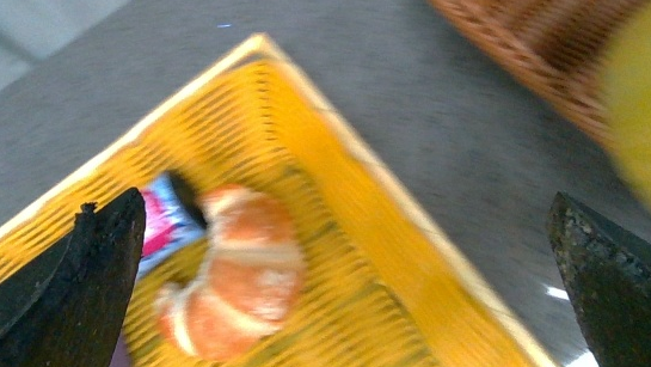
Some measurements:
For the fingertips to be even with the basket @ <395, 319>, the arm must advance 9.7 cm.
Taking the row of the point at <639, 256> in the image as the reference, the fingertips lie above it.
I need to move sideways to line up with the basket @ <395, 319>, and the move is 4.5 cm to the right.
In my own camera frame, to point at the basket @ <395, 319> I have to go down.
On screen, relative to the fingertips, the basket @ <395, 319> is lower.
